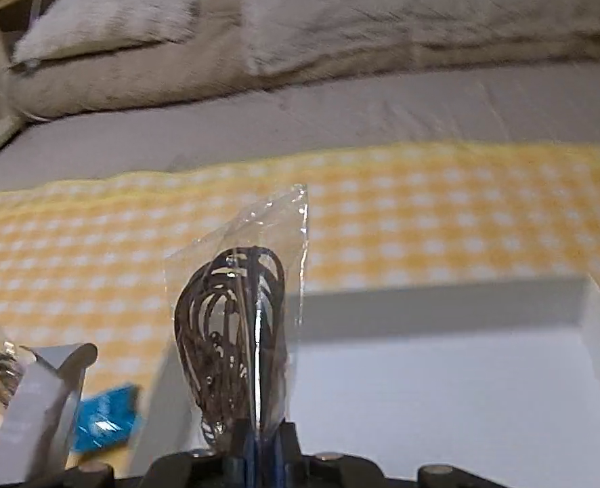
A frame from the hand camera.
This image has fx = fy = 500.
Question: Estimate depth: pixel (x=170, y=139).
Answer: 0.774 m

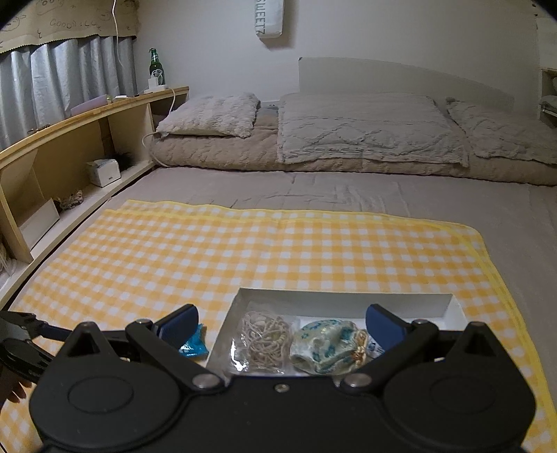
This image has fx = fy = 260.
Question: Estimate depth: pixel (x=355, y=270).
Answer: 0.444 m

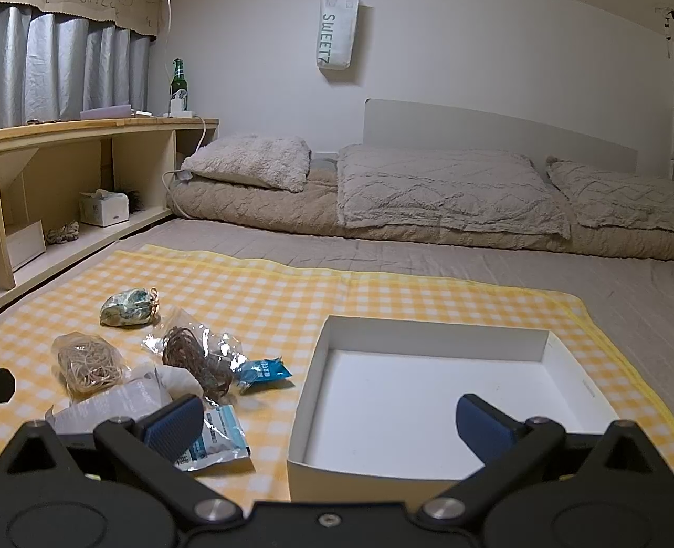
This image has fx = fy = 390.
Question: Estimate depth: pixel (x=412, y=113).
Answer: 1.331 m

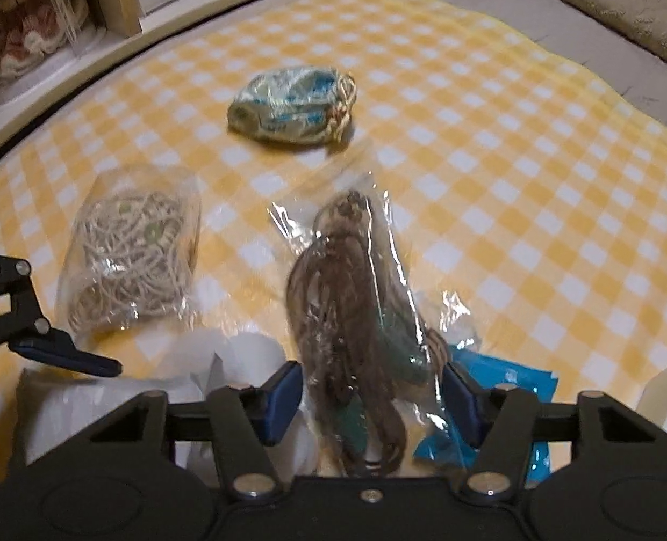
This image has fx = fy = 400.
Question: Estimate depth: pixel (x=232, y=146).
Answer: 0.282 m

